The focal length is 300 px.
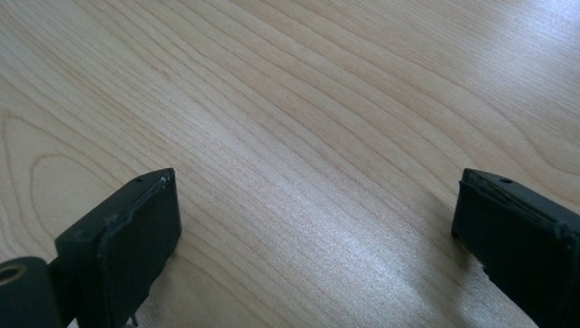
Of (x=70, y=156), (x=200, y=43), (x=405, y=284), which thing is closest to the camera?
(x=405, y=284)

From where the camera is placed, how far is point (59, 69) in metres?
0.132

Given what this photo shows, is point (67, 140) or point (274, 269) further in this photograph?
point (67, 140)

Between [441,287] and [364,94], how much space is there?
77mm

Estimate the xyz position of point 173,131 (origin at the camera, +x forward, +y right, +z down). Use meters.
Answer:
(0.117, -0.046, -0.012)

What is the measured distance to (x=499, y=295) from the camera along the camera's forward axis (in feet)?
0.294

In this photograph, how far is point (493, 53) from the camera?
13.5cm

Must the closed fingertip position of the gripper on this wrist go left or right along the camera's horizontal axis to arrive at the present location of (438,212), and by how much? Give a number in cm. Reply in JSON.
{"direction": "right", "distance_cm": 4.2}

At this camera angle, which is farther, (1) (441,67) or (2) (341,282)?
(1) (441,67)

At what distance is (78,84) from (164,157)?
0.191 ft

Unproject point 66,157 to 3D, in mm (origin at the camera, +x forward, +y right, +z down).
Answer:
(112, -85, -2)

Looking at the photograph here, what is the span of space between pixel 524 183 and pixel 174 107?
136 millimetres

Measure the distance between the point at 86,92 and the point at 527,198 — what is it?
15.7cm

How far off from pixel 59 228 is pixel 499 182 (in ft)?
0.436

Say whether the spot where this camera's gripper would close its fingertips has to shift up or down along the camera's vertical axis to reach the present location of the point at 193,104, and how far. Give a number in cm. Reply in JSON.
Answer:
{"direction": "up", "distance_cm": 3.1}

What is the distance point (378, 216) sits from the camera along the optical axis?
0.331 ft

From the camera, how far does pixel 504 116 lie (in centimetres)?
11.9

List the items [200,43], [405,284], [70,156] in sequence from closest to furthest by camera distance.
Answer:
[405,284] < [70,156] < [200,43]

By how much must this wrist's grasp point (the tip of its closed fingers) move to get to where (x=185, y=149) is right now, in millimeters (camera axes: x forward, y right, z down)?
(1, -48, -12)

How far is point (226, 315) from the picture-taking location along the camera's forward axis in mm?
88

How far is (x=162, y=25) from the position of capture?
0.145 metres

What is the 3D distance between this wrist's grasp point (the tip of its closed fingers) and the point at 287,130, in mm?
22

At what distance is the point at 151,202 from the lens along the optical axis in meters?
0.069

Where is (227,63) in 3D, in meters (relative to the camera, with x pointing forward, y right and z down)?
(0.133, -0.028, -0.045)

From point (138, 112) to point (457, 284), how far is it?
5.16 inches

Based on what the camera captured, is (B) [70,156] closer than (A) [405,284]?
No

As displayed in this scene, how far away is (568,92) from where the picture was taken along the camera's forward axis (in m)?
0.125
